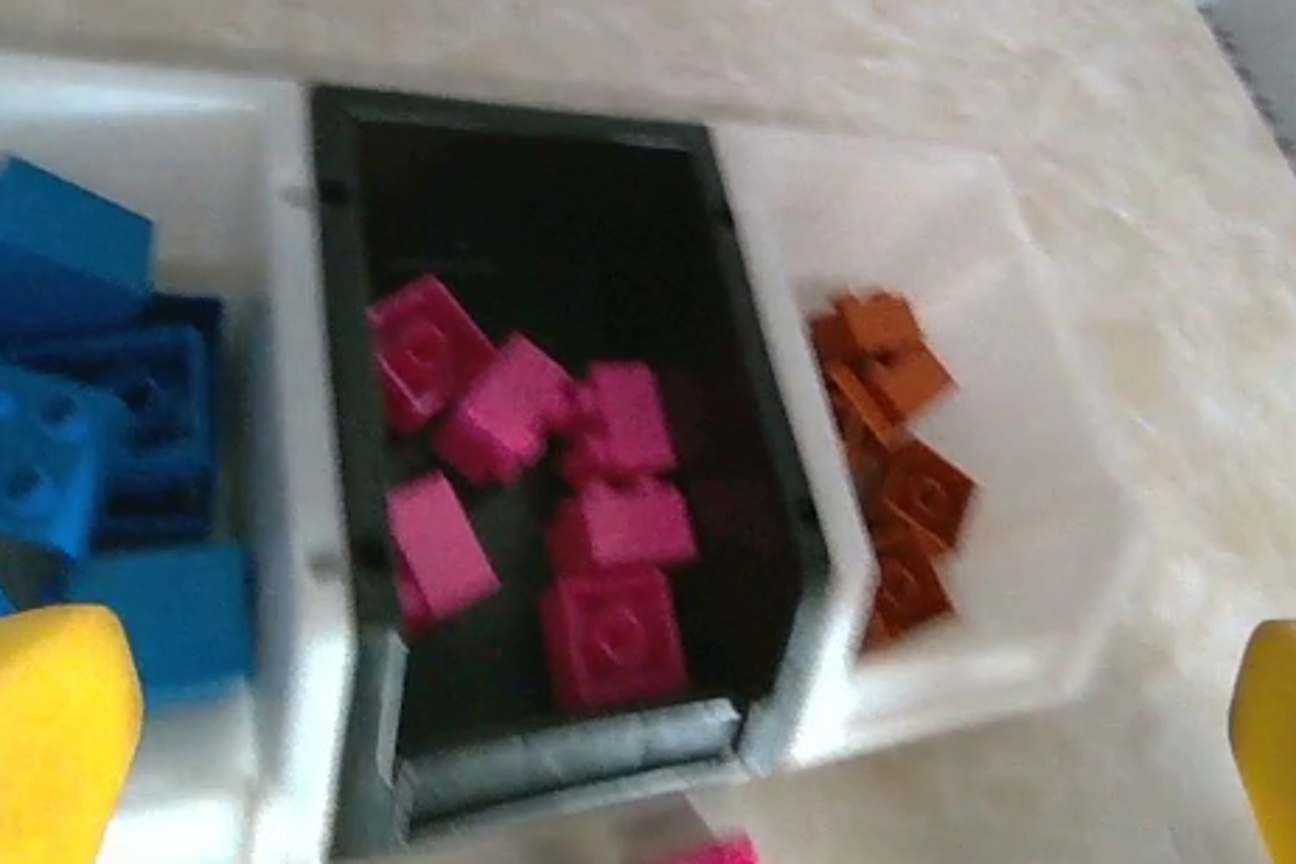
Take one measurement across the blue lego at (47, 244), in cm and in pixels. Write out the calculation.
True span ≈ 4.1 cm
Endpoints: (2, 344), (75, 186)
Apparent span = √((75 - 2)² + (344 - 186)²) = 174 px
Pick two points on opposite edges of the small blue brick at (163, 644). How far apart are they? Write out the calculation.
True span ≈ 3.4 cm
Endpoints: (154, 550), (169, 703)
Apparent span = √((169 - 154)² + (703 - 550)²) = 154 px
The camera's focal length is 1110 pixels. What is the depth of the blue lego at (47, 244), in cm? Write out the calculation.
Distance from the camera = focal length × true span / apparent span = 1110 × 4.1 / 174 = 26.2 cm
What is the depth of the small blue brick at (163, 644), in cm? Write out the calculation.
Distance from the camera = focal length × true span / apparent span = 1110 × 3.4 / 154 = 24.5 cm
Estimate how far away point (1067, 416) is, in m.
0.356
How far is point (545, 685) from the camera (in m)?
0.309
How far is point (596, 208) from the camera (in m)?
0.348
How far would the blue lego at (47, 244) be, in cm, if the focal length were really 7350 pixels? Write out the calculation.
Distance from the camera = focal length × true span / apparent span = 7350 × 4.1 / 174 = 173.2 cm
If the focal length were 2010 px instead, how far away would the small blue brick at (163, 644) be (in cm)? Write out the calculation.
Distance from the camera = focal length × true span / apparent span = 2010 × 3.4 / 154 = 44.4 cm
